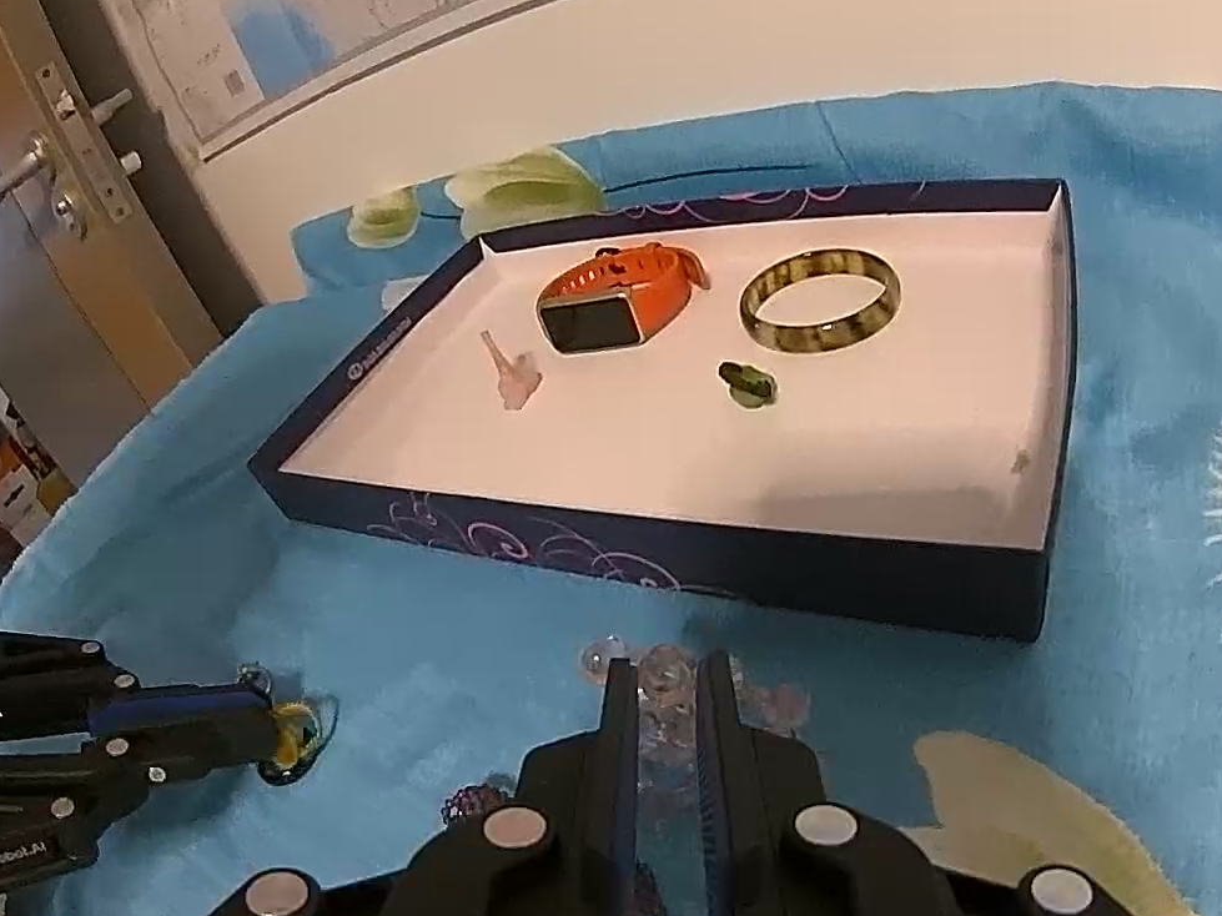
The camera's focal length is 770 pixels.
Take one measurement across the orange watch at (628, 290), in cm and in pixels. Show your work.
Actual size ≈ 7.0 cm
Opposite edges: (551, 341), (689, 252)
Size in the image = √((689 - 551)² + (341 - 252)²) = 164 px
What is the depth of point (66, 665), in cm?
19.2
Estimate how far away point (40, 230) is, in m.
0.537
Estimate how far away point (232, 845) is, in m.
0.187
